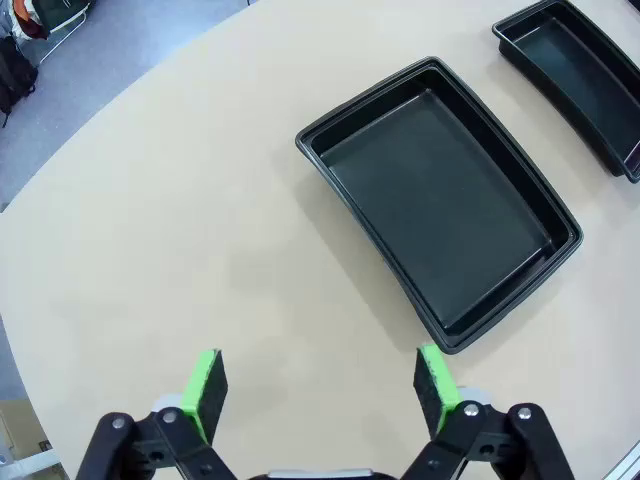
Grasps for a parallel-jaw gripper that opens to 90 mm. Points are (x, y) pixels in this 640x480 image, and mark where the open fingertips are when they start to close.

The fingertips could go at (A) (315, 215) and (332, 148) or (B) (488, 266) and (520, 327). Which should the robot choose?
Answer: B

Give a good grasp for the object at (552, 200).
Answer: [[361, 261], [393, 239]]

